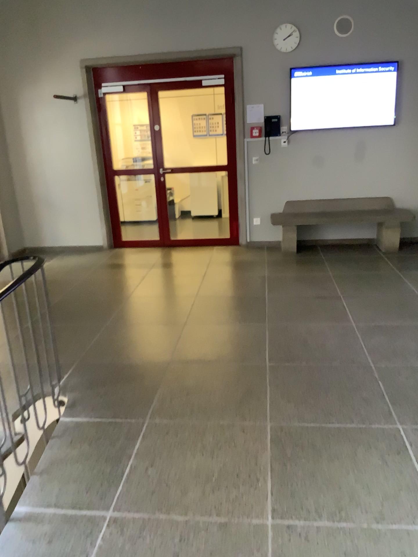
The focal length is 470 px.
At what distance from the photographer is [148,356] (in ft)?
11.2

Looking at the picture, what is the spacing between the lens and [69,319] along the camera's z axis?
414 centimetres

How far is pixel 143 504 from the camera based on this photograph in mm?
2055

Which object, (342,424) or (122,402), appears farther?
(122,402)

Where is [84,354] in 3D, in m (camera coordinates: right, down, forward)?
(-0.92, 0.61, 3.48)

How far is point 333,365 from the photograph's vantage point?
313 centimetres

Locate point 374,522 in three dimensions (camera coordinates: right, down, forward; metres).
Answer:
(0.68, 1.02, 1.90)

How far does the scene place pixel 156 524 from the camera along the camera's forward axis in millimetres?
1947

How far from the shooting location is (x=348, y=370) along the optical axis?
121 inches

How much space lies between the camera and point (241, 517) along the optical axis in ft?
6.43

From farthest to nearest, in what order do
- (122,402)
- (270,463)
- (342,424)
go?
1. (122,402)
2. (342,424)
3. (270,463)

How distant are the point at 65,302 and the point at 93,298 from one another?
0.27 metres

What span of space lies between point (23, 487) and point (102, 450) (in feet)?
1.31

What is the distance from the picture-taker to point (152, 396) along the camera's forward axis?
9.50ft

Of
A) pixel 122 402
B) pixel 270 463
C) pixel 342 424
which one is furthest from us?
pixel 122 402

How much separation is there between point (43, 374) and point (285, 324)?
2004 millimetres

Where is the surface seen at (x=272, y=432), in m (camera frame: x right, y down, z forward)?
(0.34, 0.85, 2.48)

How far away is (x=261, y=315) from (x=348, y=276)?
4.40ft

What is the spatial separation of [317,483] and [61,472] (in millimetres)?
1224

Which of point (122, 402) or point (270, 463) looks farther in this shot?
point (122, 402)

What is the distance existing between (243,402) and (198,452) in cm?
51

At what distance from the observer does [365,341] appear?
344cm
